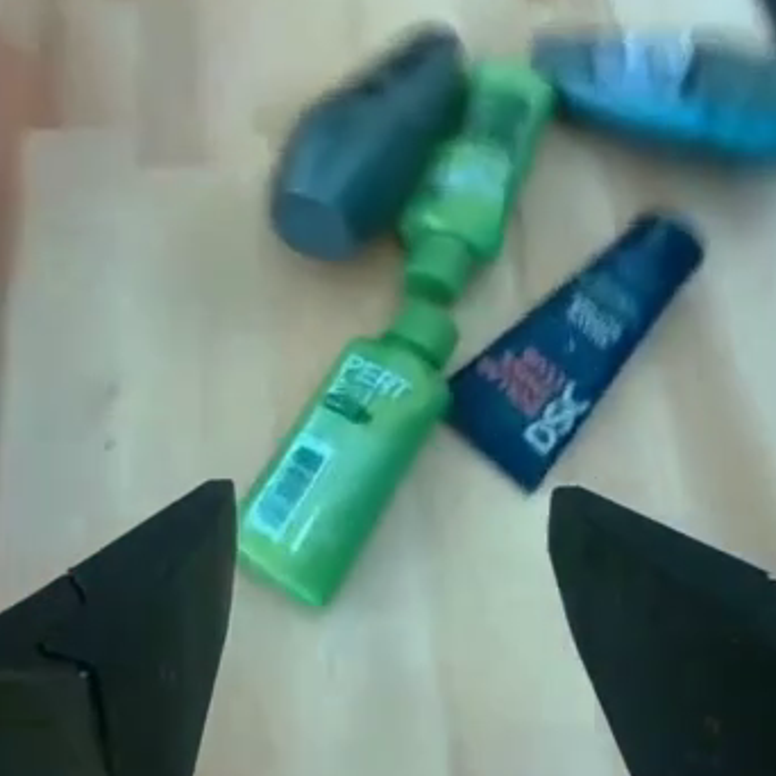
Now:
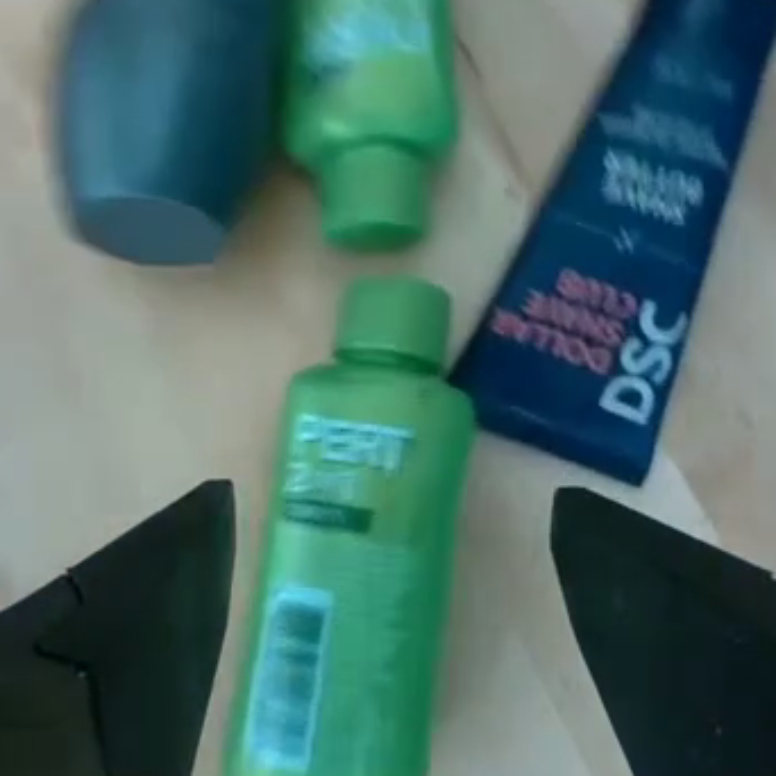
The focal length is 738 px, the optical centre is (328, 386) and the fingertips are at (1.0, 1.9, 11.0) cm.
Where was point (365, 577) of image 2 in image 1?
[356, 447]
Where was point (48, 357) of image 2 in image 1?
[205, 288]
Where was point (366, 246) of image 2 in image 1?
[424, 292]
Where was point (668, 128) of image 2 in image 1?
[615, 294]
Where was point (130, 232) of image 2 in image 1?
[300, 223]
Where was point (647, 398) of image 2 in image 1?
[552, 440]
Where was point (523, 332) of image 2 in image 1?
[493, 375]
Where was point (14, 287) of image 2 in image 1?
[202, 240]
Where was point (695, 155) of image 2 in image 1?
[625, 314]
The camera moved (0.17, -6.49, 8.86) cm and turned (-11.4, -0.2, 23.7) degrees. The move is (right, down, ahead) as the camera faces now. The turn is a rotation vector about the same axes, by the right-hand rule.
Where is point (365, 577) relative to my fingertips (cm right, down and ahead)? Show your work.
Match in image 1: (356, 447)
Lens distortion: small
Without the rotation = (356, 447) rotated by (11.4, 0.2, -23.7) degrees = (351, 287)
Parallax in y = 287 - 577 = -290 px
Pixels from centre = 287 - 386 = -99 px
Depth = (focal length · move down - pixels from centre · move ahead) / parallax = (738 · (-6.49) - (-99) · 8.86) / (-290) = (-4789.62 - (-877.14)) / (-290) = -3912.48 / (-290) = 13.5 cm
Right of the camera = (x - centre x) · depth / focal length = (365 - 328) · 13.5 / 738 = 0.7 cm
Down from the camera = (y - centre y) · depth / focal length = (577 - 386) · 13.5 / 738 = 3.5 cm
From the fingertips = (right, down, depth) - fingertips = (0.7, 3.5, 13.5) - (1.0, 1.9, 11.0) = (-0.3, 1.6, 2.5) cm
Between the fingers? no
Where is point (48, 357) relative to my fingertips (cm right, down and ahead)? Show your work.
Match in image 1: (205, 288)
Lens distortion: small
Without the rotation = (205, 288) rotated by (11.4, 0.2, -23.7) degrees = (142, 198)
Parallax in y = 198 - 357 = -159 px
Pixels from centre = 198 - 386 = -188 px
Depth = (focal length · move down - pixels from centre · move ahead) / parallax = (738 · (-6.49) - (-188) · 8.86) / (-159) = (-4789.62 - (-1665.68)) / (-159) = -3123.94 / (-159) = 19.6 cm
Right of the camera = (x - centre x) · depth / focal length = (48 - 328) · 19.6 / 738 = -7.4 cm
Down from the camera = (y - centre y) · depth / focal length = (357 - 386) · 19.6 / 738 = -0.8 cm
From the fingertips = (right, down, depth) - fingertips = (-7.4, -0.8, 19.6) - (1.0, 1.9, 11.0) = (-8.4, -2.7, 8.6) cm
Between the fingers? no
